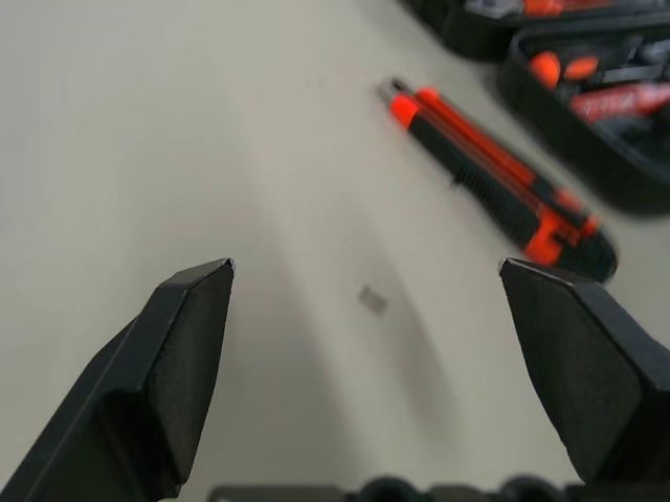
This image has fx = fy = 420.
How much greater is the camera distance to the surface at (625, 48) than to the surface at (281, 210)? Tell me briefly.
Looks like 0.103 m.
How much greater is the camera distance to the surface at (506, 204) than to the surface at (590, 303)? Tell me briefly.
Looks like 0.118 m.
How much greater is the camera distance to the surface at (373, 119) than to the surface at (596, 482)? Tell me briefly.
Looks like 0.145 m.
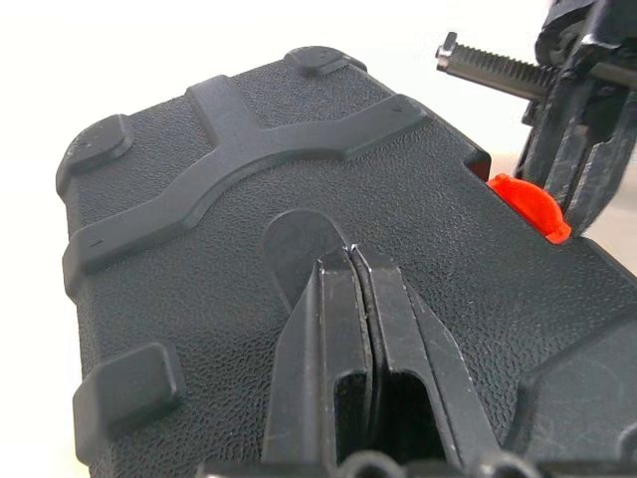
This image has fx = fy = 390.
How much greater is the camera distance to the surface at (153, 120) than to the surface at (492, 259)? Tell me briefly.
Looks like 0.047 m.
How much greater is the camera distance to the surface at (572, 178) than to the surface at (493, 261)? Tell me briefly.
Looks like 0.026 m.
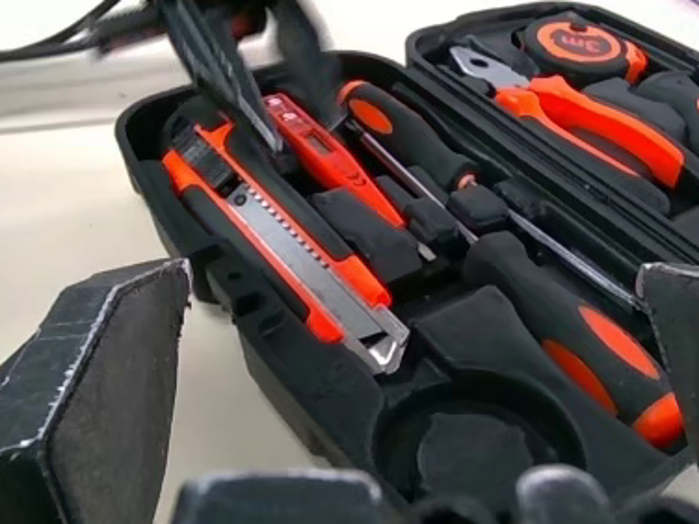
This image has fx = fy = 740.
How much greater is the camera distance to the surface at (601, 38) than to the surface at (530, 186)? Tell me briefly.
Looks like 0.104 m.
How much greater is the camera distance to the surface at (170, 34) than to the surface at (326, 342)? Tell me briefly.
Looks like 0.043 m.
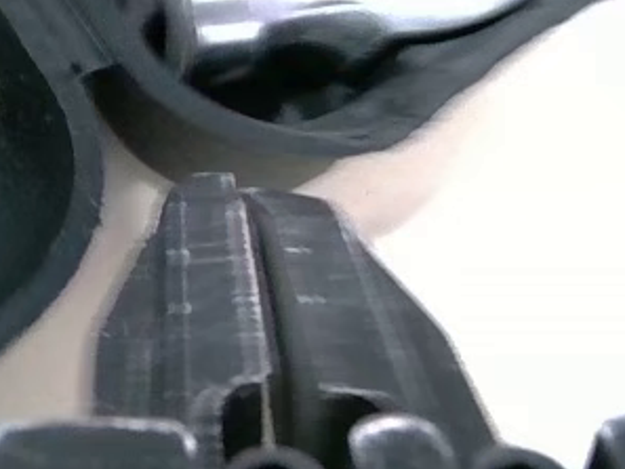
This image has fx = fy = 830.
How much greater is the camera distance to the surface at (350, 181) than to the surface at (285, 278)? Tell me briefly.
Looks like 0.070 m.
